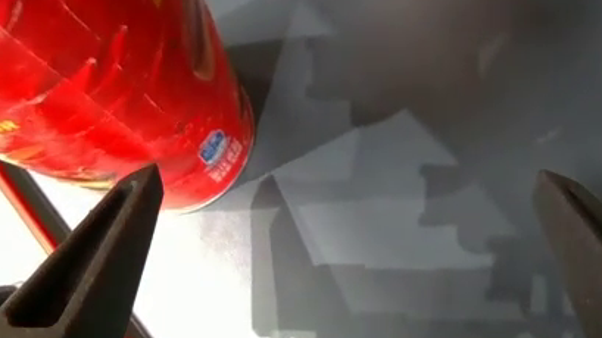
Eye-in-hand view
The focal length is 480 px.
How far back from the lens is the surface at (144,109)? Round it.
12 centimetres
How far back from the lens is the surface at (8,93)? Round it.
9 centimetres
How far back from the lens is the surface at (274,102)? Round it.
21 centimetres
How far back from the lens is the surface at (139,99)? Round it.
11 centimetres
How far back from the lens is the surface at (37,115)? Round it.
10 centimetres
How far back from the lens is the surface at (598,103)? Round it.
21 centimetres
